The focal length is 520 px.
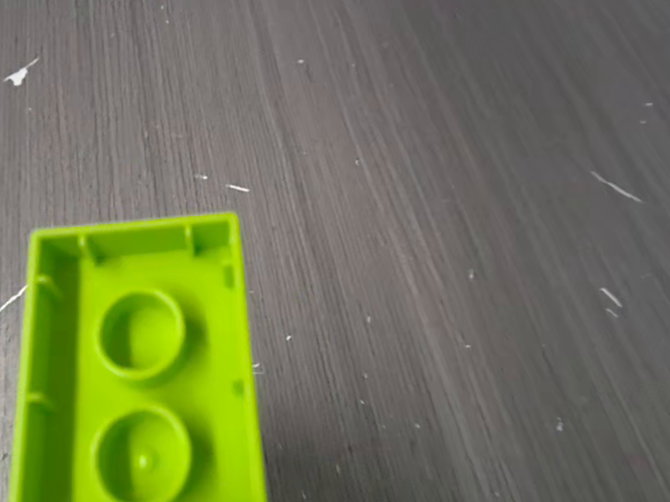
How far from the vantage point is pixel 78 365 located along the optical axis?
6.8cm

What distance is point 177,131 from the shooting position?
0.24 m

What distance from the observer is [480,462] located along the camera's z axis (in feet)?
0.66

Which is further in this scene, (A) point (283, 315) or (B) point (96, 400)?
(A) point (283, 315)

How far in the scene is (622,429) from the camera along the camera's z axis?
0.708ft

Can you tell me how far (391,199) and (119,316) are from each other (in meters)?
0.18

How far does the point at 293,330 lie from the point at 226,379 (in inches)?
5.46

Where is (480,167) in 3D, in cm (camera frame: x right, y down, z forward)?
(6.4, -3.6, 26.0)

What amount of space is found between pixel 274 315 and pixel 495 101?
6.14 inches

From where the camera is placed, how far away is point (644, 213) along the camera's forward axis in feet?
0.86

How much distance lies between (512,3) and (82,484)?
1.063 feet

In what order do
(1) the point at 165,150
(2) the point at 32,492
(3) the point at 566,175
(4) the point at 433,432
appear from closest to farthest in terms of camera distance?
(2) the point at 32,492, (4) the point at 433,432, (1) the point at 165,150, (3) the point at 566,175

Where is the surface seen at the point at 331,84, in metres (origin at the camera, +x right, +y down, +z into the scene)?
(-0.004, -0.079, 0.269)

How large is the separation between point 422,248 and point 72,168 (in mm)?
161

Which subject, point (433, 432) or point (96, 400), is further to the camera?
point (433, 432)

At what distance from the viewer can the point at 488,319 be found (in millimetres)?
226

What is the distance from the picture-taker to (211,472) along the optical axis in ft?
0.21

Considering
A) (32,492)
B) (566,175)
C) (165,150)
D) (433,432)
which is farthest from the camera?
(566,175)

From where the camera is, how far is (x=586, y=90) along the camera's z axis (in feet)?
0.96

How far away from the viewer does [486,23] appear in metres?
0.30

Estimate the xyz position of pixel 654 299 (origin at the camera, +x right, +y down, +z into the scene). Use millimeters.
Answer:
(128, 19, 244)

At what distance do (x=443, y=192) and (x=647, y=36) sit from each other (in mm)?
160

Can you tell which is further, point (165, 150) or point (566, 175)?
point (566, 175)
